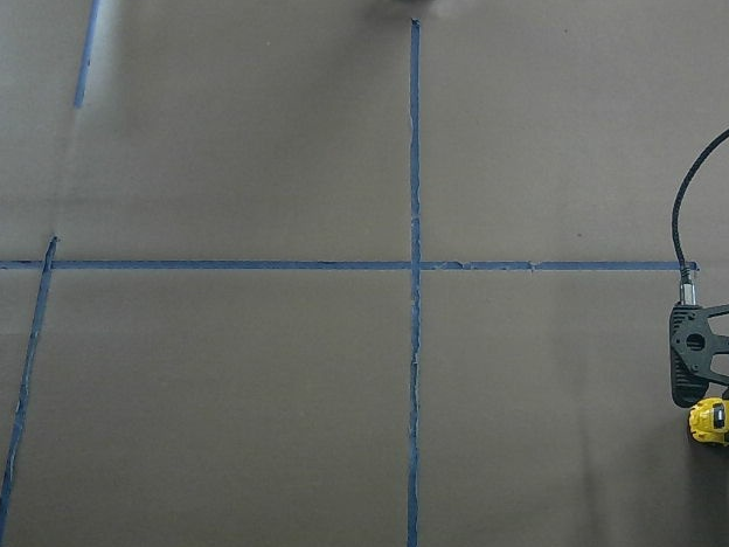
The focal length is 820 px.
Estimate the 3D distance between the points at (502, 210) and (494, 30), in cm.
25.9
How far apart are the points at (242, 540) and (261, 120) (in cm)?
49.2
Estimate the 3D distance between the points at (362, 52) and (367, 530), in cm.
58.1
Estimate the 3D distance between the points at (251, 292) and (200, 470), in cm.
20.1
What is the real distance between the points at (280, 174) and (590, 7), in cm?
44.9
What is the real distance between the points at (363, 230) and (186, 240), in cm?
19.6
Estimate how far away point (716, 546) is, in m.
0.79
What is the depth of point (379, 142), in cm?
95.3
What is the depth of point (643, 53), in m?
1.00
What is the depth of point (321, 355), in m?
0.86
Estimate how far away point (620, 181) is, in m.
0.94
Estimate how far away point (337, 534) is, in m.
0.79
